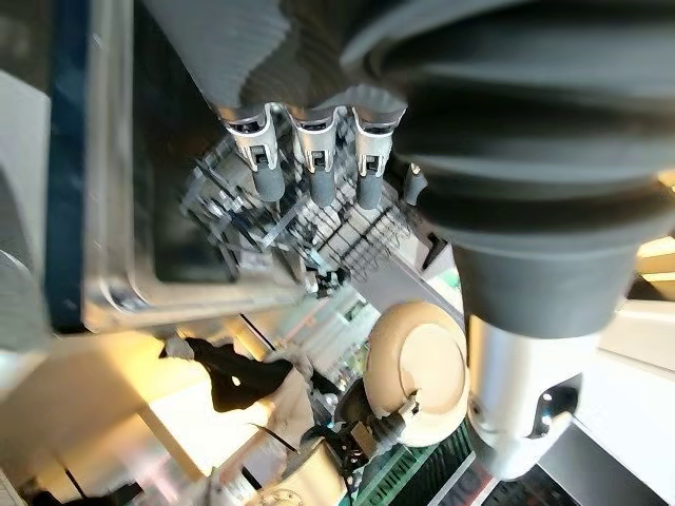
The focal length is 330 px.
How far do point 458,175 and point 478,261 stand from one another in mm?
26

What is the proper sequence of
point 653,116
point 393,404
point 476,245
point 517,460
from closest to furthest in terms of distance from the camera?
point 653,116 → point 476,245 → point 517,460 → point 393,404

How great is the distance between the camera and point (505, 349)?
10.7 cm

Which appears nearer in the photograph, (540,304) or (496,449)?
(540,304)

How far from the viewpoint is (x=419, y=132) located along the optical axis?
0.065 metres

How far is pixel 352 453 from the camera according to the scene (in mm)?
381

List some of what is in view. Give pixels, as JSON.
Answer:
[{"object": "held plate", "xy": [417, 369]}]

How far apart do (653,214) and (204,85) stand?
10.2 cm

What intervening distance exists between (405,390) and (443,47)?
1.314 feet

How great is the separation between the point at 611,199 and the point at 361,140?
0.103 metres

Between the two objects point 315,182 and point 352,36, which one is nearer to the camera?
point 352,36

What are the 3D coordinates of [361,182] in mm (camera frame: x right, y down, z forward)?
(9, -49, 182)

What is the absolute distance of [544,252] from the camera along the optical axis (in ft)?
0.219

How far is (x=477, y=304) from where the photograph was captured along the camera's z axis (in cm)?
10.1

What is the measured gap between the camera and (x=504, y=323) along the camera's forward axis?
97 millimetres

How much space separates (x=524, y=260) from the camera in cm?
7.5

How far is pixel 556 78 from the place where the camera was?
47 mm

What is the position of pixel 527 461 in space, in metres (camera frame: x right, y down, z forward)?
(0.086, 0.089, 0.155)
